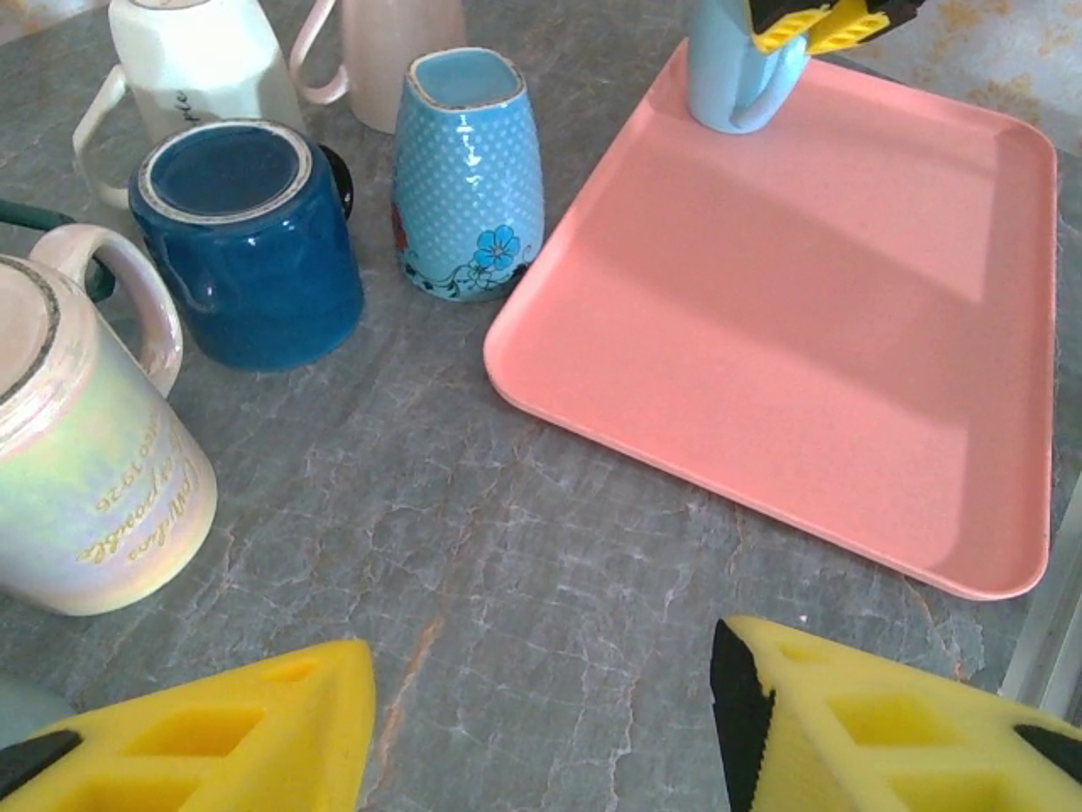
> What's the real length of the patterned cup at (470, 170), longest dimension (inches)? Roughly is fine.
approximately 5 inches
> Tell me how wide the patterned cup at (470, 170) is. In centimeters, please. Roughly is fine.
approximately 7 centimeters
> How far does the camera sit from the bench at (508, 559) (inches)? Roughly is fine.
approximately 11 inches
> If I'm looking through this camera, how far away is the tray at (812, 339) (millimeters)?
approximately 357 millimeters
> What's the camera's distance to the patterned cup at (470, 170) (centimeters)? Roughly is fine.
approximately 30 centimeters
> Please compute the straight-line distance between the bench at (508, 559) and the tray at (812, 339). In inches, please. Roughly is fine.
approximately 8 inches
